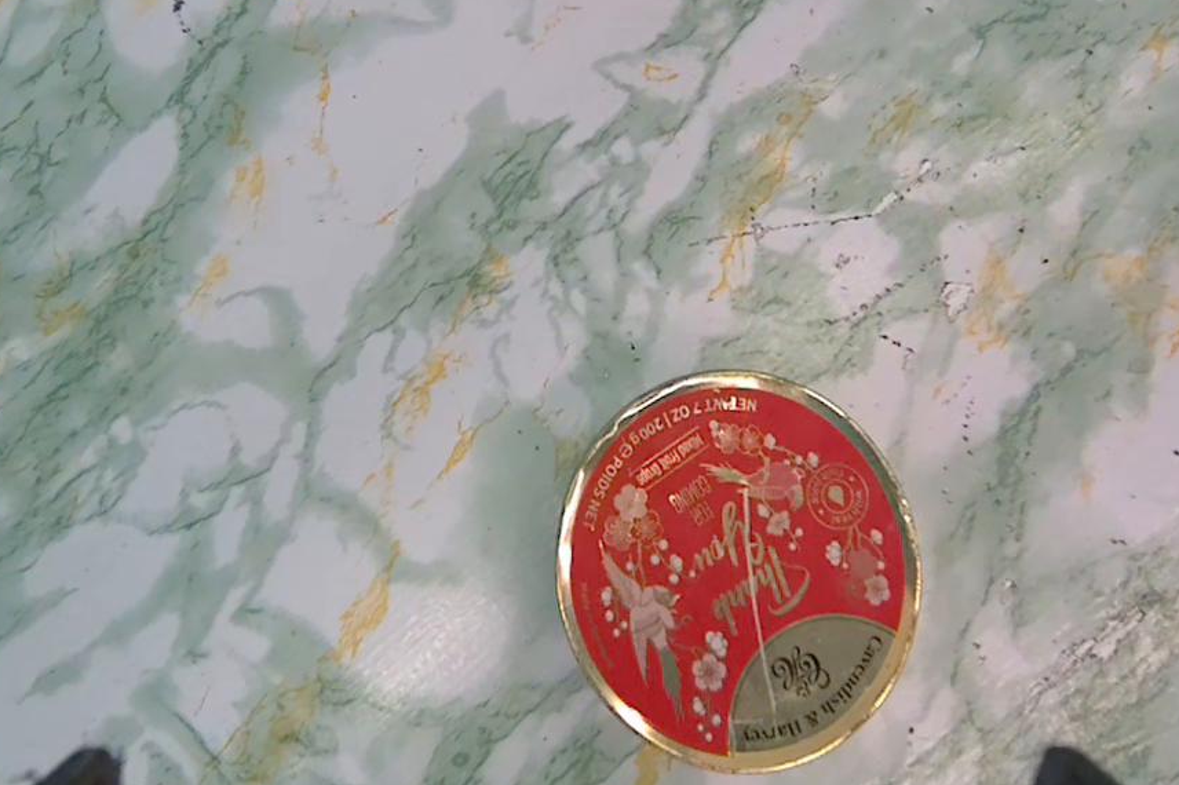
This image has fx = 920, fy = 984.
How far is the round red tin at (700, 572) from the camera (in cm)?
24.6
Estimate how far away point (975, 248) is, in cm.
30.1
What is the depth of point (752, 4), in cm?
32.3
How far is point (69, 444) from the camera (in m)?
0.312
